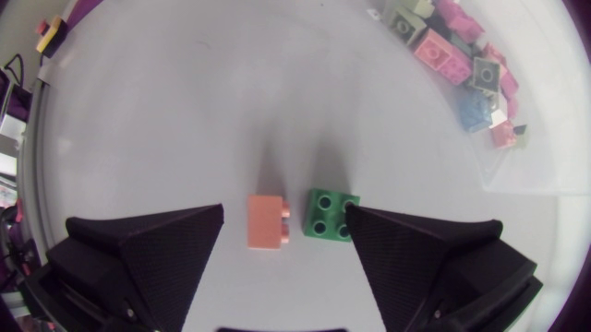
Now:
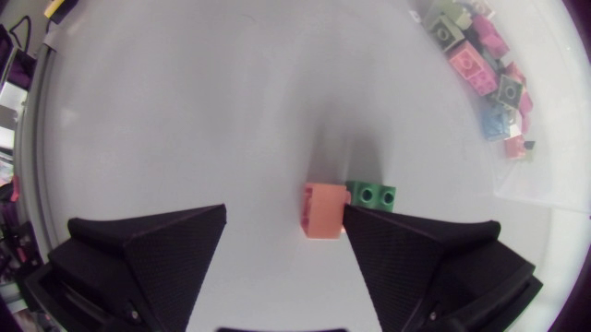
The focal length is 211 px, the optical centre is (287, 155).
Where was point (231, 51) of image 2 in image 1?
[197, 80]
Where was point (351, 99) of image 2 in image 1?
[309, 109]
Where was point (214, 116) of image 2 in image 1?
[186, 141]
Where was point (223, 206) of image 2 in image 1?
on the gripper
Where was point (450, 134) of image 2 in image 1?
[423, 127]
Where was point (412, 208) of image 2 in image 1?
hidden
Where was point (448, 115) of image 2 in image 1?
[419, 109]
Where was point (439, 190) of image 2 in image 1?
[417, 187]
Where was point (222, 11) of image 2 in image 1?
[188, 43]
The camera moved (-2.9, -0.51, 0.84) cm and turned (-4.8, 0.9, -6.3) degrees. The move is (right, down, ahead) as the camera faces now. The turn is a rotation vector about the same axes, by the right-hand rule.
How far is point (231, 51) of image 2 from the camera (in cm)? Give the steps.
In image 1: (197, 80)
Lens distortion: too large to triangulate
Depth by eye: about 15.2 cm
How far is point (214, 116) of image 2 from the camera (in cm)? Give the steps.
In image 1: (186, 141)
Lens distortion: too large to triangulate
Depth by eye: about 14.5 cm
